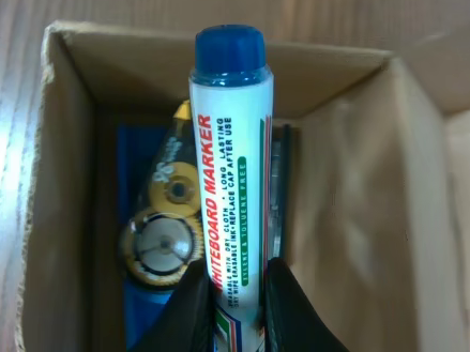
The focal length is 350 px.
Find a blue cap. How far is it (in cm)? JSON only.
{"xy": [230, 45], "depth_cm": 5.9}
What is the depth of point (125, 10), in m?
0.225
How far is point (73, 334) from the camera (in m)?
0.152
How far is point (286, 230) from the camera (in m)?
0.223
